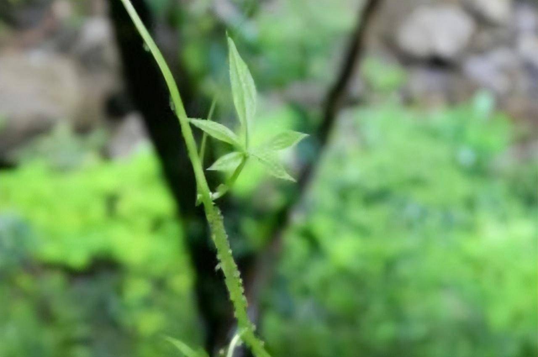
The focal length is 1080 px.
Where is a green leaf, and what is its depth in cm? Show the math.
Pixel: (241, 85)
Edges: (230, 38), (245, 126)
Apparent span = √((245 − 230)² + (126 − 38)²) = 89 px
Real span ≈ 2.5 cm
Depth = focal length × real span ÷ apparent span = 1080 × 2.5 ÷ 89 = 30.3 cm
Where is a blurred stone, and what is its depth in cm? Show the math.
Pixel: (436, 32)
Edges: (396, 40), (474, 25)
Apparent span = √((474 − 396)² + (40 − 25)²) = 79 px
Real span ≈ 20.1 cm
Depth = focal length × real span ÷ apparent span = 1080 × 20.1 ÷ 79 = 274.8 cm
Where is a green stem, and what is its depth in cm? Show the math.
Pixel: (205, 133)
Edges: (201, 166), (215, 94)
Apparent span = √((215 − 201)² + (166 − 94)²) = 73 px
Real span ≈ 2.2 cm
Depth = focal length × real span ÷ apparent span = 1080 × 2.2 ÷ 73 = 32.5 cm
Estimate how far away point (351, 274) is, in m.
1.21
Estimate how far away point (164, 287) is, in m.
1.17
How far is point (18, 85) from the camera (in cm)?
190.8
